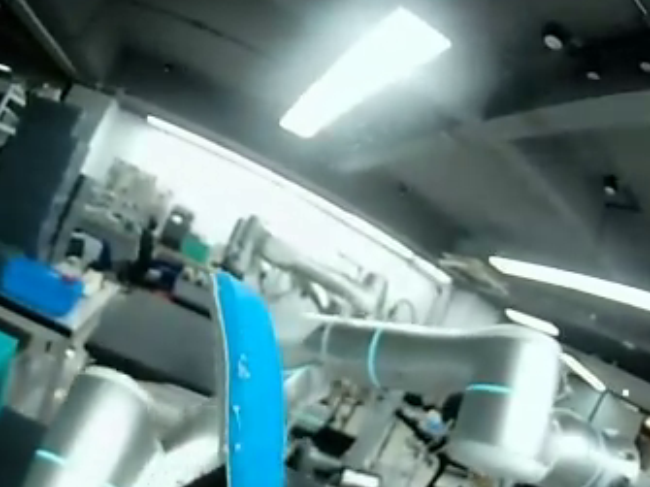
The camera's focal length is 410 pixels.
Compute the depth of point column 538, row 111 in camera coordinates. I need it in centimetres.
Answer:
230.5 cm
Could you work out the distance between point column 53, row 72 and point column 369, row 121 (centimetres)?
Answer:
380.7 cm
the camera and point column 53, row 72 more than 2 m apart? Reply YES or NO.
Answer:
YES
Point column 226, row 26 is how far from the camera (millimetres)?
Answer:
3174 mm
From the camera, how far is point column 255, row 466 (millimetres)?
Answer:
80 mm
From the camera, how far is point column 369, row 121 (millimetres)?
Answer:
4025 mm
